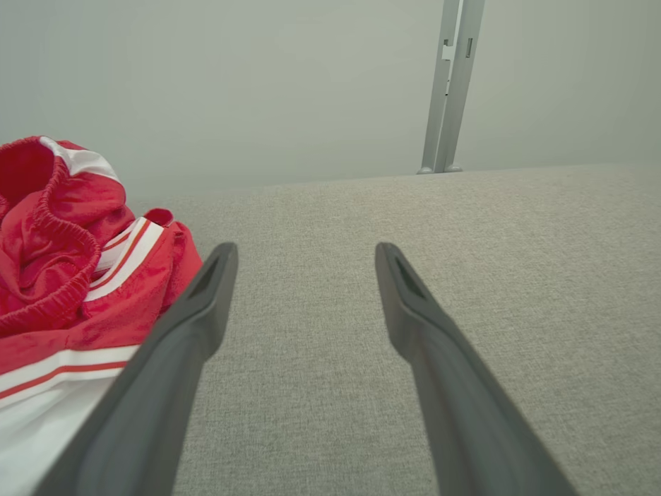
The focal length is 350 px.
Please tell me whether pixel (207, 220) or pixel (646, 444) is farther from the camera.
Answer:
Pixel (207, 220) is further away.
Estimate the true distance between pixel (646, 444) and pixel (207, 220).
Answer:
I'd say 372 mm.
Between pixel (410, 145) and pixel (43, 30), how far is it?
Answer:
Looks like 748 mm.
